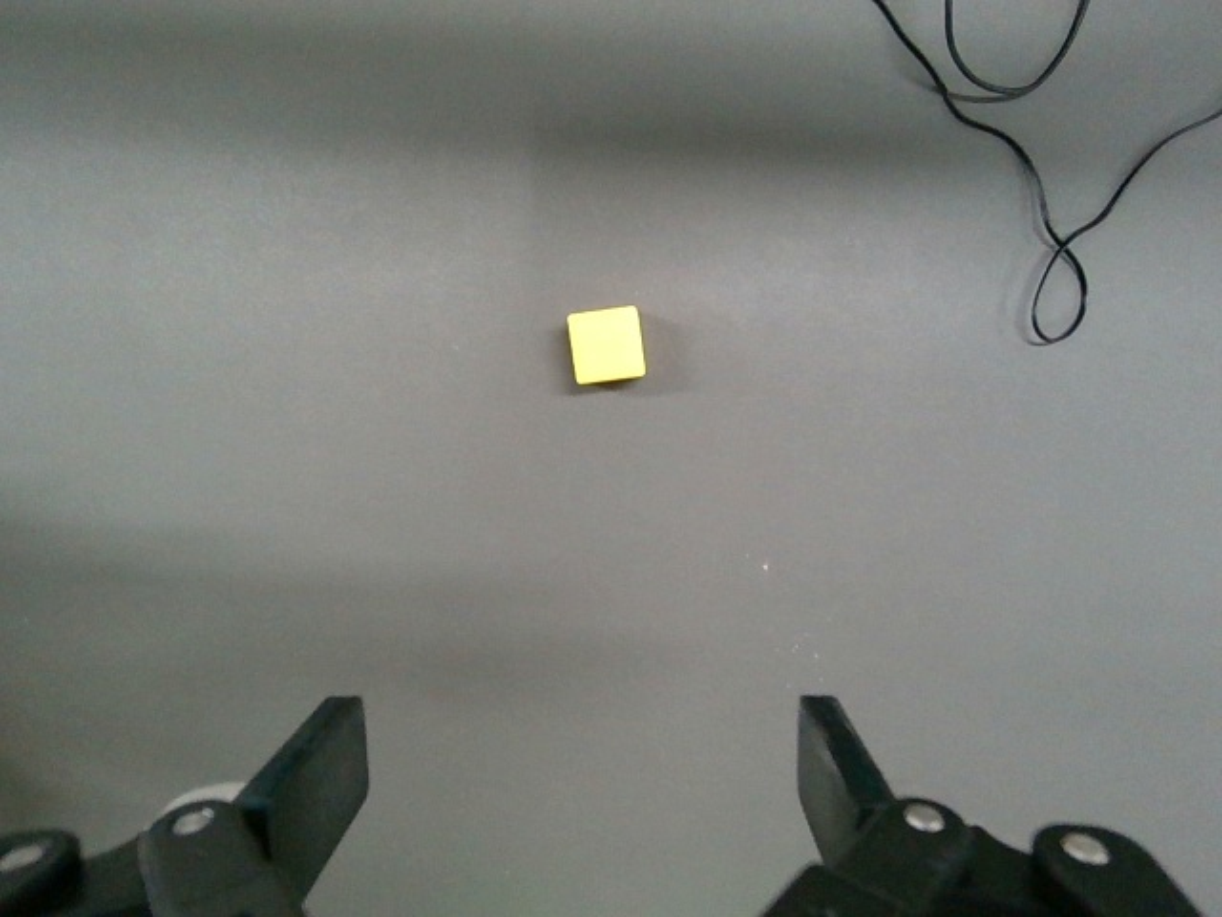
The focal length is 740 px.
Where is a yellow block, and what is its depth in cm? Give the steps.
Pixel: (604, 335)
Endpoints: (571, 350), (643, 340)
Apparent size = sqrt((643 - 571)^2 + (350 - 340)^2) = 73 px
Real size ≈ 5.2 cm
Distance = focal length * real size / apparent size = 740 * 5.2 / 73 = 52.7 cm
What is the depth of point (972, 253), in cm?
55.7
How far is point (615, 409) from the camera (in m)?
0.580
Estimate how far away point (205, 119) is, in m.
0.564
